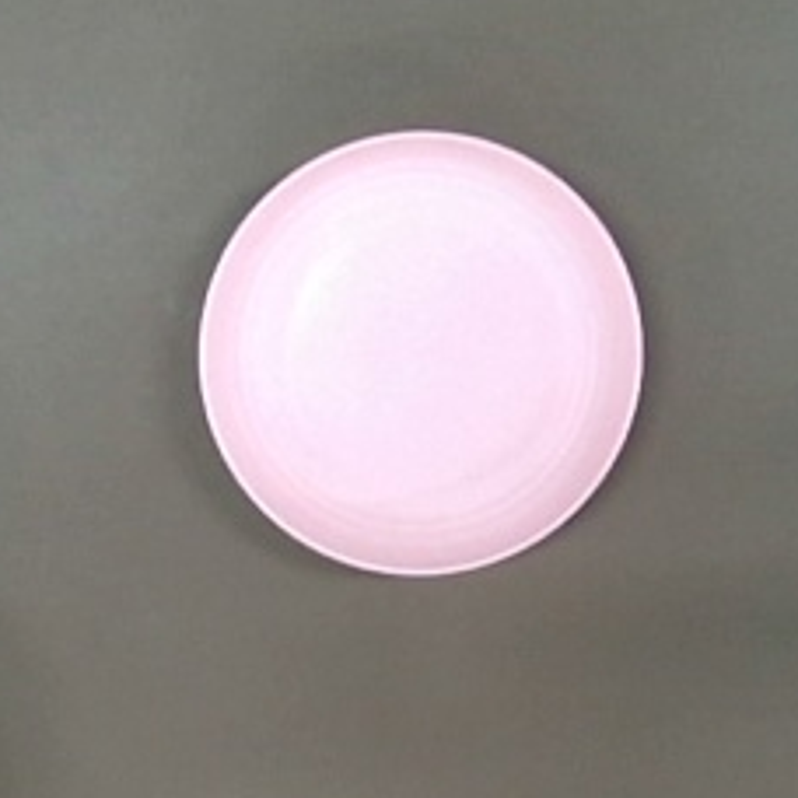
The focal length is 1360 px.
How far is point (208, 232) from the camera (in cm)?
63.3
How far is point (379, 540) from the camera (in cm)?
63.6
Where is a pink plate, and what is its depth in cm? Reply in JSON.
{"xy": [425, 348], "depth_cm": 63.2}
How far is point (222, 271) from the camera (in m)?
0.615
